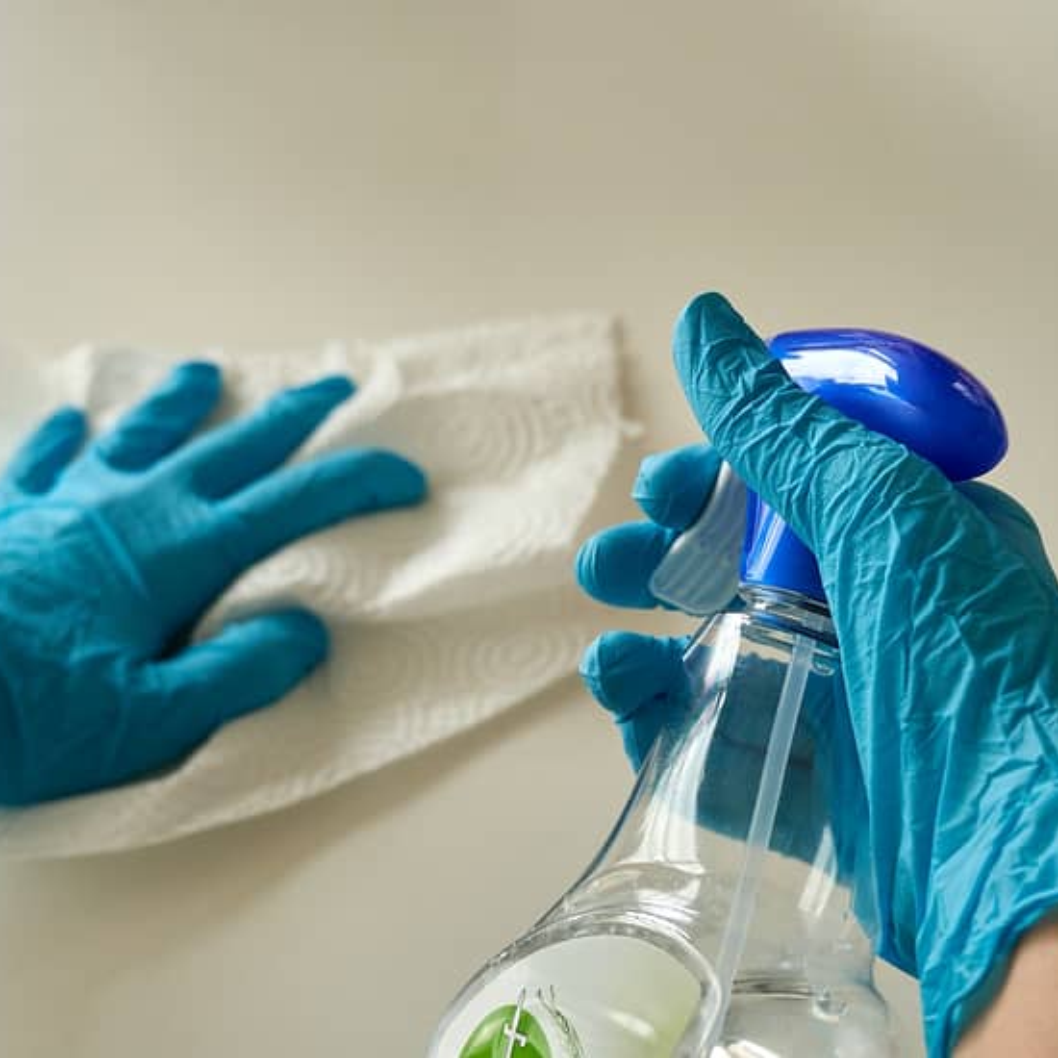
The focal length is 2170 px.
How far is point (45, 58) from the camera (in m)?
0.86
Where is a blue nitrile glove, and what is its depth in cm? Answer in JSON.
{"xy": [91, 606], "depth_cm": 66.2}
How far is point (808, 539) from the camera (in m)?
0.48
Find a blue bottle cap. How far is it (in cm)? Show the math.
Position in the image: (883, 406)
Edges: (741, 581), (947, 356)
Size in the image = sqrt((947 - 741)^2 + (581 - 356)^2) = 305 px
True size ≈ 6.7 cm
Distance = focal length * true size / size in the image = 2170 * 6.7 / 305 = 47.7 cm
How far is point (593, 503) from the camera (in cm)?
67.9
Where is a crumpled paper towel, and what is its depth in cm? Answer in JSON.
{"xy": [370, 578], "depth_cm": 68.0}
